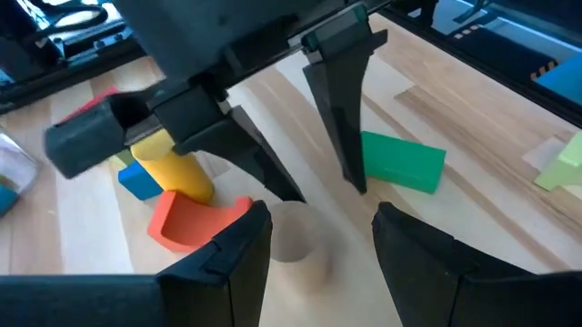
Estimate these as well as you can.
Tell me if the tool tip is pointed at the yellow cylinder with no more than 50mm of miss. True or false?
false
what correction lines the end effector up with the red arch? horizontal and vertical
74mm left, 42mm down
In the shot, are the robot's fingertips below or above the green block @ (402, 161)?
below
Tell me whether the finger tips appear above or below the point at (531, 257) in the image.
above
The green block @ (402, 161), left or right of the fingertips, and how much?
62mm right
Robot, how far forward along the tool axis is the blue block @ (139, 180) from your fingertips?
approx. 93mm
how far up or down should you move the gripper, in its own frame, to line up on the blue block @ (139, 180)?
24mm down
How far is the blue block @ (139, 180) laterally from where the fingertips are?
119mm left
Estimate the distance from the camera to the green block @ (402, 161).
approx. 196mm
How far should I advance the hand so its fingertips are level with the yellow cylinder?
approx. 67mm
